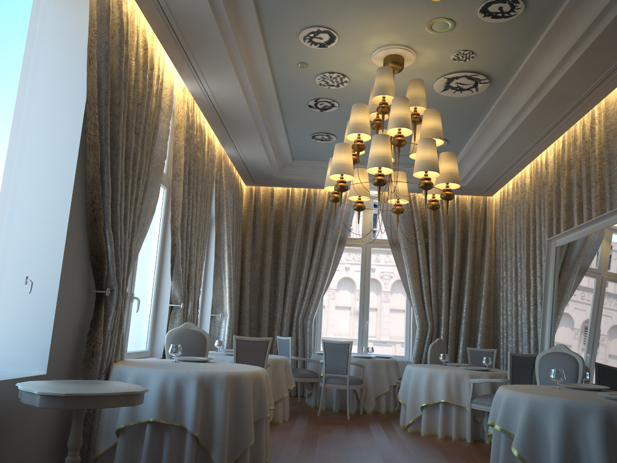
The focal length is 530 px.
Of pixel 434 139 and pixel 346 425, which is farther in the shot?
pixel 346 425

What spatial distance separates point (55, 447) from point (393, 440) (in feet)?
12.2

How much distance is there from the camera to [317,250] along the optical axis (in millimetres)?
10531

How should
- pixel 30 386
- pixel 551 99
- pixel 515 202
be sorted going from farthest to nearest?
pixel 515 202
pixel 551 99
pixel 30 386

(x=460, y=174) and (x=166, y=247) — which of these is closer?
(x=166, y=247)

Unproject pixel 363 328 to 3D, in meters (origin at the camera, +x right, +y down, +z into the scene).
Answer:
(1.10, 1.95, 10.70)

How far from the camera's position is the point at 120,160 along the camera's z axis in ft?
15.5

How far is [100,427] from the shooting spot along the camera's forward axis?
436cm

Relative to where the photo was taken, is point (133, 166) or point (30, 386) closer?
point (30, 386)

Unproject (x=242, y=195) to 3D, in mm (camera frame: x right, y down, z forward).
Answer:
(-1313, -726, 10637)

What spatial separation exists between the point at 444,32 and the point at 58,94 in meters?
3.77

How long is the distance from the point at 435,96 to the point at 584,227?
244cm

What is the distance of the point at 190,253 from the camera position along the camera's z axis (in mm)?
7145

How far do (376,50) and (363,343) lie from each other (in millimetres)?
6353

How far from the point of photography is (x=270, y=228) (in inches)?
421

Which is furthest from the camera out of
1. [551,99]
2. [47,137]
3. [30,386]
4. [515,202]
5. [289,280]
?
[289,280]

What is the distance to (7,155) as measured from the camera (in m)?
4.41

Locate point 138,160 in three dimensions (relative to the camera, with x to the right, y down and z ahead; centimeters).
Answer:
(-165, -69, 518)

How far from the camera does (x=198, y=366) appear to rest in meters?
4.81

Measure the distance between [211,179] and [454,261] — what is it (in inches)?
198

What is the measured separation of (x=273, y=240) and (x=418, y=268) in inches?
116

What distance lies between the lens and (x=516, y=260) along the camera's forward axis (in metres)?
9.36

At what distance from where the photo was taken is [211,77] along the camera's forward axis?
626cm
